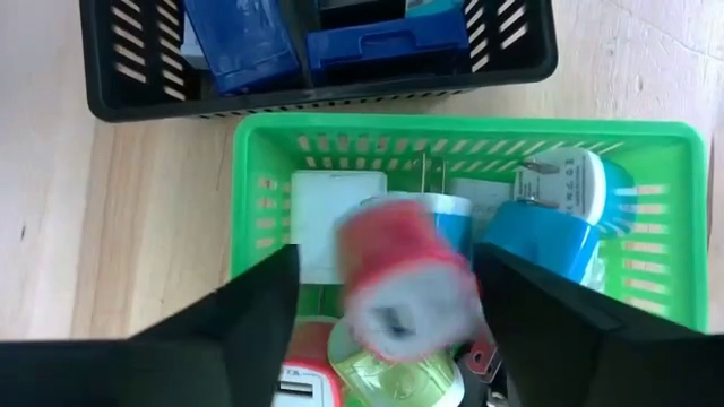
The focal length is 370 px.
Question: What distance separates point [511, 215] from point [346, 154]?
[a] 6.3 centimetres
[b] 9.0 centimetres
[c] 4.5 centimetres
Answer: [a]

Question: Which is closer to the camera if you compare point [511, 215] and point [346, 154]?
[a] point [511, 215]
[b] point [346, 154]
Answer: [a]

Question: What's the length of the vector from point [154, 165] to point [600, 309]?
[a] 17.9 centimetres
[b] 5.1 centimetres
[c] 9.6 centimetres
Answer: [a]

